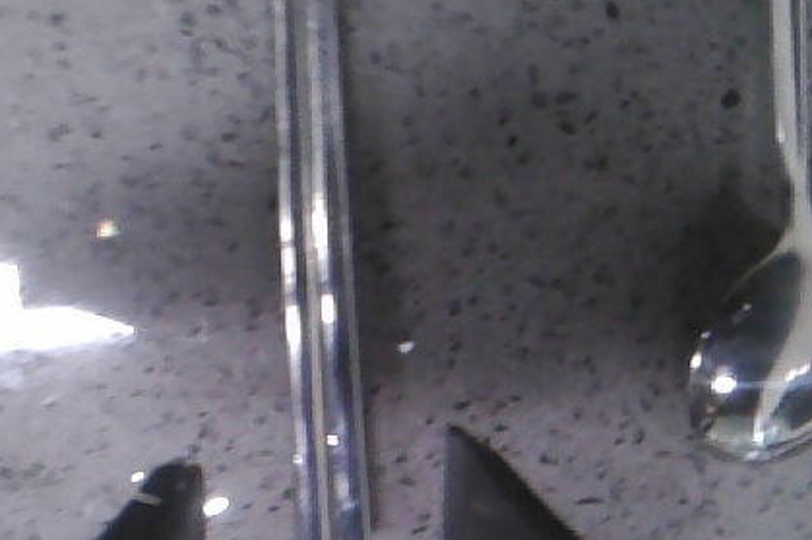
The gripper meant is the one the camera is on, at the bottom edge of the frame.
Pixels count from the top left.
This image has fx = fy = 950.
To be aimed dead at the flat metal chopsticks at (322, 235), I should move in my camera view up.
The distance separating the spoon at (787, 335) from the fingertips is 10.1 cm.
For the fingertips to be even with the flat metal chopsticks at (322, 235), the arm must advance 6.4 cm.
